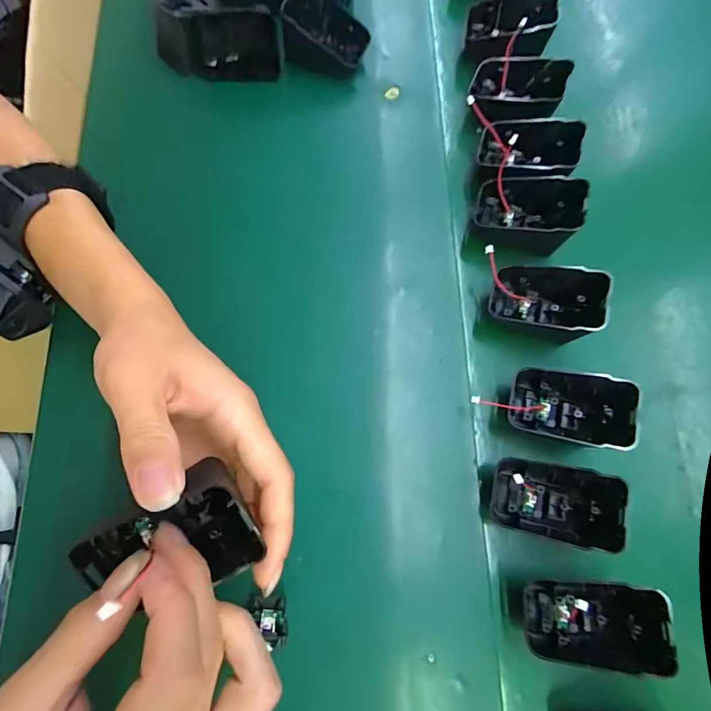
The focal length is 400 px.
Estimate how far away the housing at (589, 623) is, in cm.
22.2
